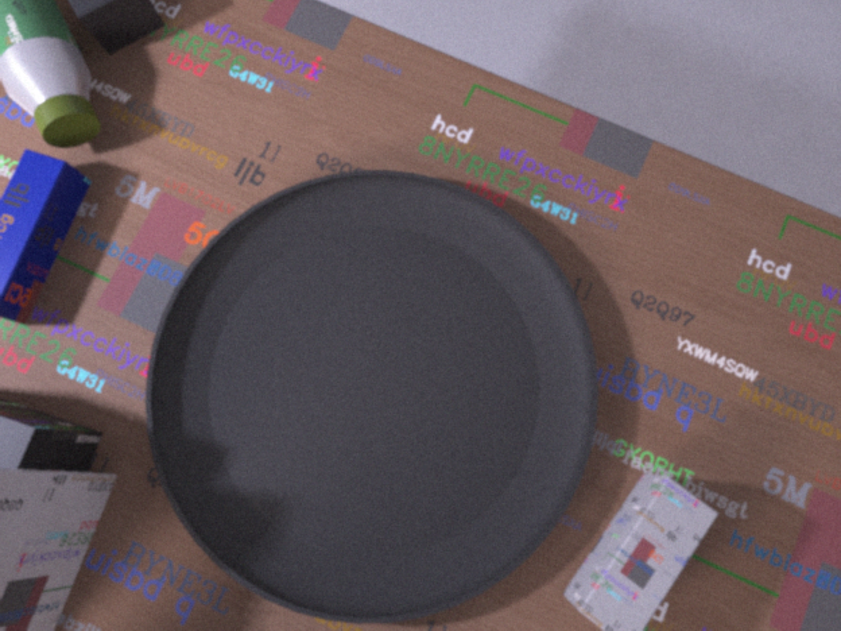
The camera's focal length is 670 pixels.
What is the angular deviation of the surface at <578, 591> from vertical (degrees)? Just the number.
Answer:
0
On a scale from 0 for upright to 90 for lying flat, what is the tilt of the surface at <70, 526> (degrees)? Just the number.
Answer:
11
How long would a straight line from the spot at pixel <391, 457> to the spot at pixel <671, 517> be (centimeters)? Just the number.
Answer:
13.9
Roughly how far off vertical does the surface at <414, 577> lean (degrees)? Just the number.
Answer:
73
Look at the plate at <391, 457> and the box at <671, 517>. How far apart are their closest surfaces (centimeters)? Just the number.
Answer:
2.5
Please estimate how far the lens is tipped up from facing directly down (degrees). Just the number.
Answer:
12
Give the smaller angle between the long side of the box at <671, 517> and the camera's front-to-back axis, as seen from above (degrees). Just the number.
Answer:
41
